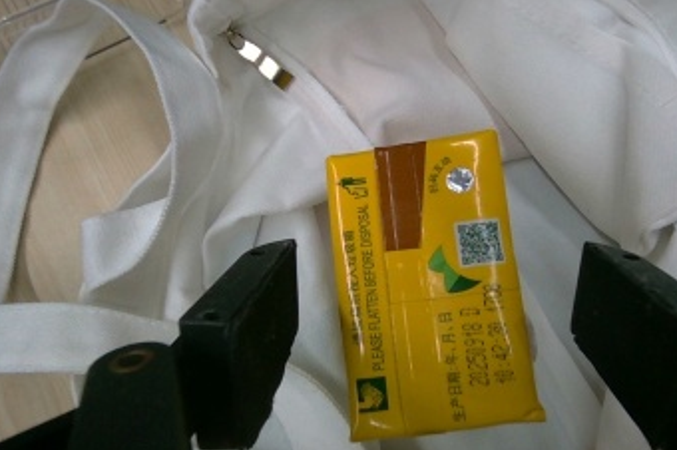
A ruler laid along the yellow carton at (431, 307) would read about 0.062 m.
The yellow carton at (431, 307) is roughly 0.038 m across.
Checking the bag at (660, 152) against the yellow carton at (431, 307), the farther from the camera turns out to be the bag.
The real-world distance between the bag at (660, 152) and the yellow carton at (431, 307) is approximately 0.120 m.
